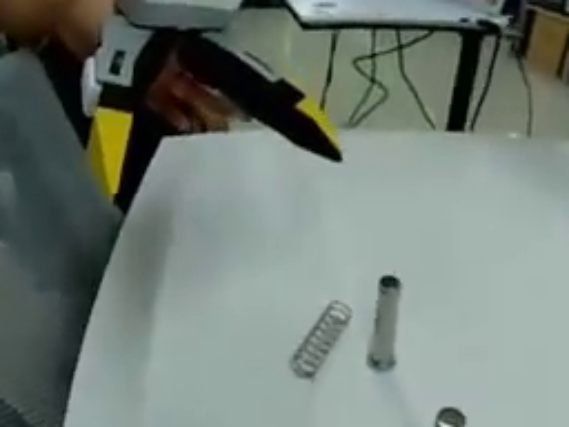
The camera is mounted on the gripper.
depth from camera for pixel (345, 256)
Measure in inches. 13.6
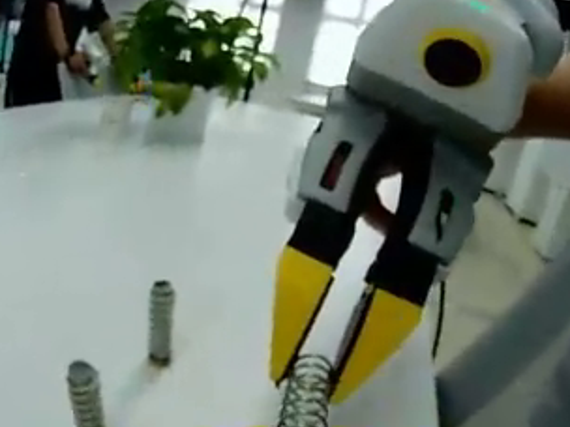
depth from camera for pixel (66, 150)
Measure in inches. 26.1
